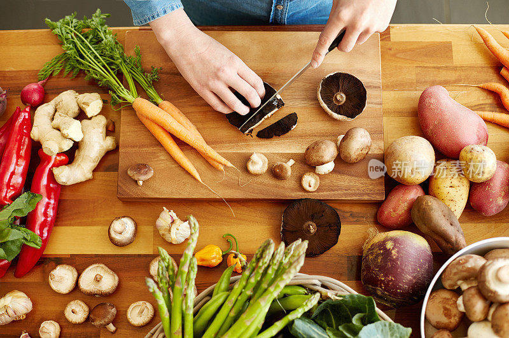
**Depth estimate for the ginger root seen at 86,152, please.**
The depth is 783 mm.

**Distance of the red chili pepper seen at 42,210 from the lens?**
Around 770 mm.

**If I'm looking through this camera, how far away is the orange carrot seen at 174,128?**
It's roughly 774 mm from the lens.

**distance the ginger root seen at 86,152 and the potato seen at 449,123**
Roughly 565 mm.

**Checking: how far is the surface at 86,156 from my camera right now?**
Looks like 783 mm.

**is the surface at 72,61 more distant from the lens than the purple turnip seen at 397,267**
Yes.

